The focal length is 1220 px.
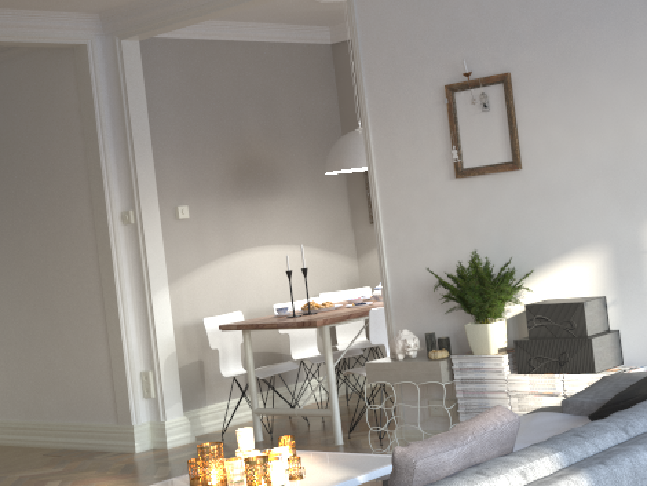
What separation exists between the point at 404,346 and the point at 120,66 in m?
2.96

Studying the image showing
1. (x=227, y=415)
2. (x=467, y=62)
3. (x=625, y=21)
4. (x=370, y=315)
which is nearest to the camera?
(x=625, y=21)

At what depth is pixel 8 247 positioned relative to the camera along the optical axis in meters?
8.68

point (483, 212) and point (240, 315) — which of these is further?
point (240, 315)

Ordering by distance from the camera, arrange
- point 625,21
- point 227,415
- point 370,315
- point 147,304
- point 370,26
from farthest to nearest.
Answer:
point 227,415, point 147,304, point 370,315, point 370,26, point 625,21

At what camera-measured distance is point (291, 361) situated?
8.32 meters

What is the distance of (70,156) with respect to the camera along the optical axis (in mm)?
8080

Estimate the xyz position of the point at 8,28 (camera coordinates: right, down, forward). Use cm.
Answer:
(-188, -129, 741)

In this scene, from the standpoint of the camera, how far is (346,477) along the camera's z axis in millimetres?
3879

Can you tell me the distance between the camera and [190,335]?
27.1 feet

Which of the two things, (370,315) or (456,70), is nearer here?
(456,70)

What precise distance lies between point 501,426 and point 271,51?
645cm

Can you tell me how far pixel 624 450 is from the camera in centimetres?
285

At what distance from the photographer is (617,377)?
4785 millimetres

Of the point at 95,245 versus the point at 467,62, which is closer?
the point at 467,62

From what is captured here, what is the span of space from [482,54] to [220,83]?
3.11 m

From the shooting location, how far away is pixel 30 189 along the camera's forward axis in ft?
27.7

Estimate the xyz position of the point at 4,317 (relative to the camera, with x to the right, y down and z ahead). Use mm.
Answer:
(-2248, 522, 8805)

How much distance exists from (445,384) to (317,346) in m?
2.94

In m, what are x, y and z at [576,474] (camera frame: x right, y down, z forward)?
(0.56, 0.51, 2.69)

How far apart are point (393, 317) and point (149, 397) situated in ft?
7.06

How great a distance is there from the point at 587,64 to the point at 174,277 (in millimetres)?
3636

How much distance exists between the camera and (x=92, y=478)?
23.5 ft
